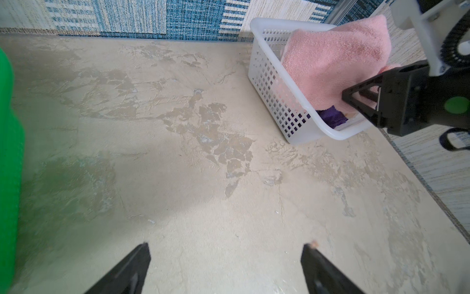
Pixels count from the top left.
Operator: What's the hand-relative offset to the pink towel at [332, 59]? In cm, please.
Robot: Right: 19.3 centimeters, up: 7.9 centimeters, forward: 25.7 centimeters
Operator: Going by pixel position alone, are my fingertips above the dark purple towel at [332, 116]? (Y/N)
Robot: N
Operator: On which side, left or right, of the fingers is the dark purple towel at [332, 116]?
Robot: Right
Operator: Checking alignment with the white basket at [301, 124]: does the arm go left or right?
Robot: Right
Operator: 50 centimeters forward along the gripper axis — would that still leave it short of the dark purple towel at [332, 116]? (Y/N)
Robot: N
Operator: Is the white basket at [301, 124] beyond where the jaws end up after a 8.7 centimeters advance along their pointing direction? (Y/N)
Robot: Y
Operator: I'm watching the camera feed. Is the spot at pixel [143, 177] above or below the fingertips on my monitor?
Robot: Above
